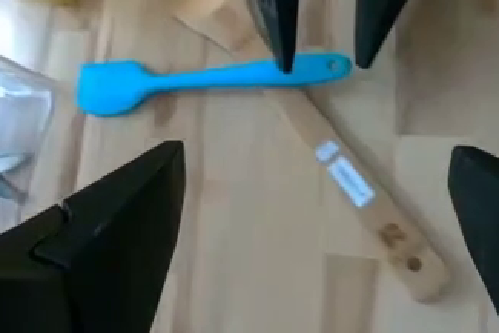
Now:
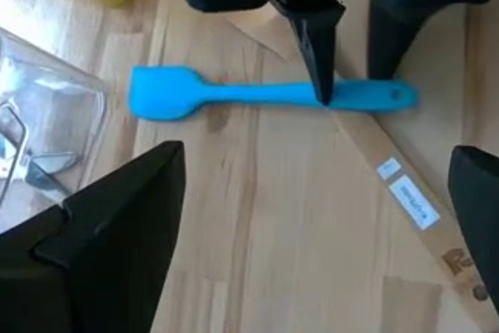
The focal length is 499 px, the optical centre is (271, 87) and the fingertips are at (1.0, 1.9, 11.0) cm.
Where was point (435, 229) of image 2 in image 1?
[371, 206]
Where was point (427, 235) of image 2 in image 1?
[364, 212]
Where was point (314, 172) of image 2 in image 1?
[257, 157]
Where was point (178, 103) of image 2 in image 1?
[126, 96]
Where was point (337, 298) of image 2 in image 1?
[281, 278]
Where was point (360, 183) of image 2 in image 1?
[301, 166]
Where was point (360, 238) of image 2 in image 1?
[301, 219]
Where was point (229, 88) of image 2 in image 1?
[175, 77]
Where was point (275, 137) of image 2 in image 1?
[220, 125]
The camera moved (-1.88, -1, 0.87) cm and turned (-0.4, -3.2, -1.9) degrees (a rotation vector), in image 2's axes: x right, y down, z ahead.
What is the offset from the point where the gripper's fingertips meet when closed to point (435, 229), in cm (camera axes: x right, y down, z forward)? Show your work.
In image 1: (371, 206)
Lens distortion: small
Without the rotation = (371, 206) rotated by (0.4, 3.2, 1.9) degrees = (396, 208)
Parallax in x = 396 - 435 = -39 px
Pixels from centre = 396 - 271 = 125 px
Depth = (focal length × move right - pixels from centre × move ahead) / parallax = (499 × (-1.88) - 125 × 0.87) / (-39) = (-938.12 - 108.75) / (-39) = -1046.87 / (-39) = 26.8 cm
Right of the camera = (x - centre x) × depth / focal length = (435 - 271) × 26.8 / 499 = 8.8 cm
Down from the camera = (y - centre y) × depth / focal length = (229 - 87) × 26.8 / 499 = 7.6 cm
From the fingertips = (right, down, depth) - fingertips = (8.8, 7.6, 26.8) - (1.0, 1.9, 11.0) = (7.8, 5.7, 15.8) cm
Would closing now pinch that exact spot? no
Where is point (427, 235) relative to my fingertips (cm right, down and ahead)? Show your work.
In image 1: (364, 212)
Lens distortion: small
Without the rotation = (364, 212) rotated by (0.4, 3.2, 1.9) degrees = (389, 213)
Parallax in x = 389 - 427 = -38 px
Pixels from centre = 389 - 271 = 118 px
Depth = (focal length × move right - pixels from centre × move ahead) / parallax = (499 × (-1.88) - 118 × 0.87) / (-38) = (-938.12 - 102.66) / (-38) = -1040.78 / (-38) = 27.4 cm
Right of the camera ≈ 8.7 cm
Down from the camera ≈ 8.2 cm
From the fingertips = (right, down, depth) - fingertips = (8.7, 8.2, 27.4) - (1.0, 1.9, 11.0) = (7.7, 6.3, 16.4) cm
Would closing now pinch that exact spot? no
